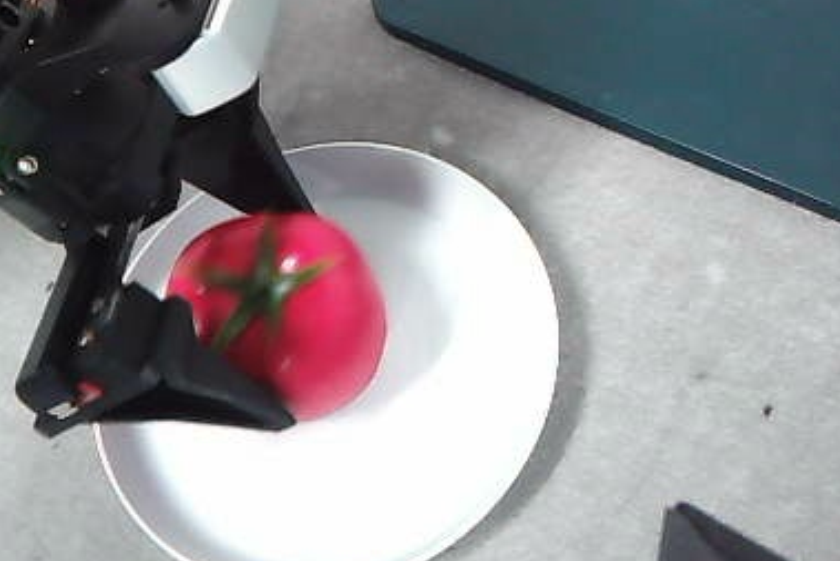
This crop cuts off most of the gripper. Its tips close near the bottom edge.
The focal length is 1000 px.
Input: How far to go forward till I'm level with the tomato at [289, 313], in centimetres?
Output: About 21.0 cm.
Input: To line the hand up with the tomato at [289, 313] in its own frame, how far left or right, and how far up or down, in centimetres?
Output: Left 1.0 cm; down 5.5 cm.
